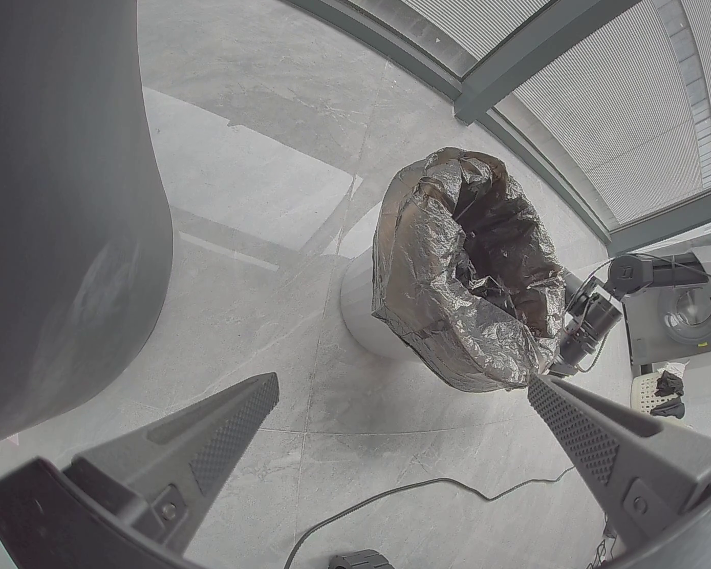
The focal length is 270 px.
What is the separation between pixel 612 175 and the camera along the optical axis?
2.829 ft

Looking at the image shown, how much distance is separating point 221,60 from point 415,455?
31.48 inches

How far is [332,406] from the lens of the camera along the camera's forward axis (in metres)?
0.37

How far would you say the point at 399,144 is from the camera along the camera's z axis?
0.55m

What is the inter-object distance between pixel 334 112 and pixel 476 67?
1.973ft

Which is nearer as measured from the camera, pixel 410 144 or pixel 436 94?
pixel 410 144

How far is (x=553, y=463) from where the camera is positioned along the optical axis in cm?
55.8

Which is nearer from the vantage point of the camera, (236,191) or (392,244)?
(392,244)

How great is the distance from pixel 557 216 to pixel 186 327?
1.26m

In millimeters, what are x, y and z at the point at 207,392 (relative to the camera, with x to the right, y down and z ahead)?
(-192, 140, 318)

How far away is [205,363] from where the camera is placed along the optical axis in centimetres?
31.6

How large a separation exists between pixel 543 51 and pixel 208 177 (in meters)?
0.83

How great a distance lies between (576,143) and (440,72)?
0.71 metres

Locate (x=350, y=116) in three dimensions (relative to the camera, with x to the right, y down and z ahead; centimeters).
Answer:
(-2.1, -35.5, 49.7)

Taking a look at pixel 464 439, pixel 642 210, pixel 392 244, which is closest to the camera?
pixel 392 244

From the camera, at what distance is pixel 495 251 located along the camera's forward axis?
0.33 meters

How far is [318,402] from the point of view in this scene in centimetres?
36.7

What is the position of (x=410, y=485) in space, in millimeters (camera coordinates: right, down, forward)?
(78, 341, 389)

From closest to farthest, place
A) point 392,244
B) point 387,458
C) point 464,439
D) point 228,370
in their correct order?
point 392,244
point 228,370
point 387,458
point 464,439

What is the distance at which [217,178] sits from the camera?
0.36m

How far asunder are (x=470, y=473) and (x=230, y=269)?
0.56m

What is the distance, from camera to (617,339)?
1042mm
